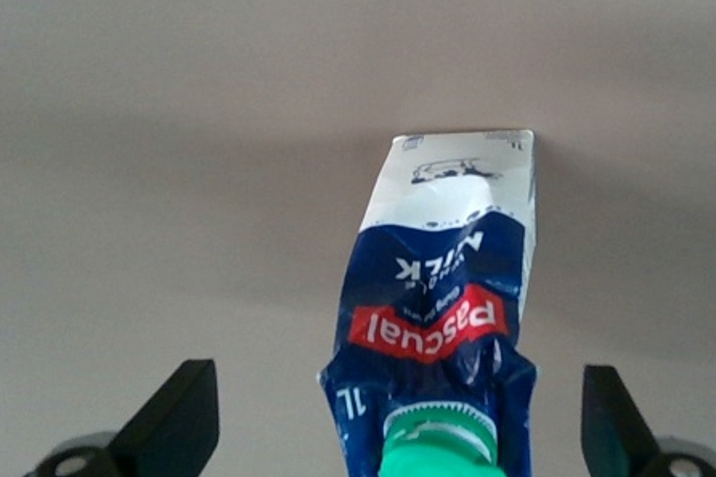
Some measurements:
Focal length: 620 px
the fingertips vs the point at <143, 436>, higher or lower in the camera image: higher
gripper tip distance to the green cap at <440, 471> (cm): 2.4
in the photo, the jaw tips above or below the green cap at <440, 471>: above
